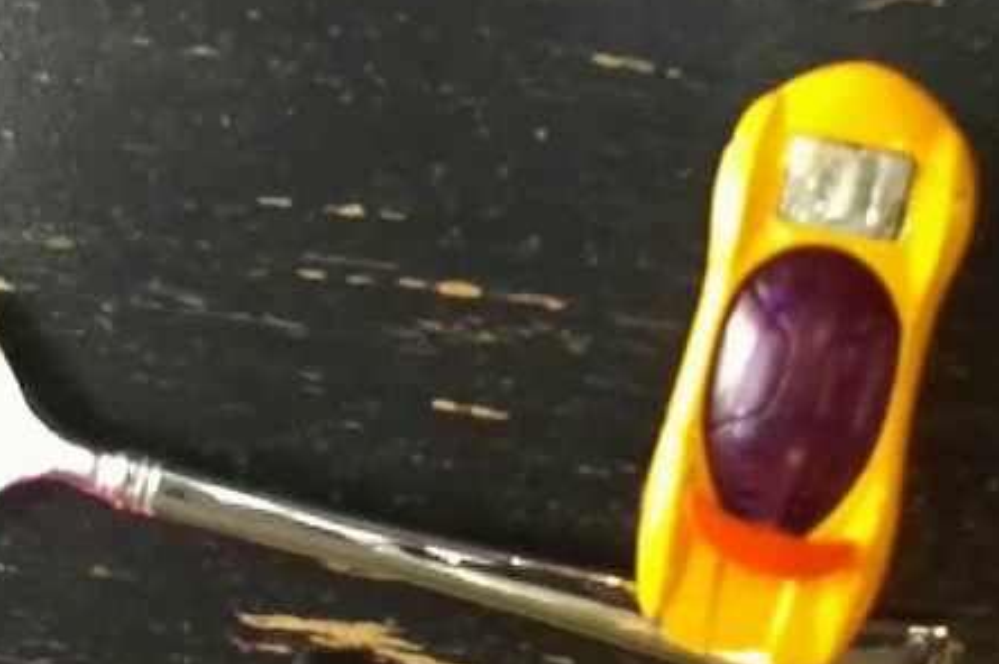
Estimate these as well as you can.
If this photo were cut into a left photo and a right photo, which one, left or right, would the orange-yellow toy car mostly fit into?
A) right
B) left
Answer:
A
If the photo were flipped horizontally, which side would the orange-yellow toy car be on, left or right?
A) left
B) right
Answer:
A
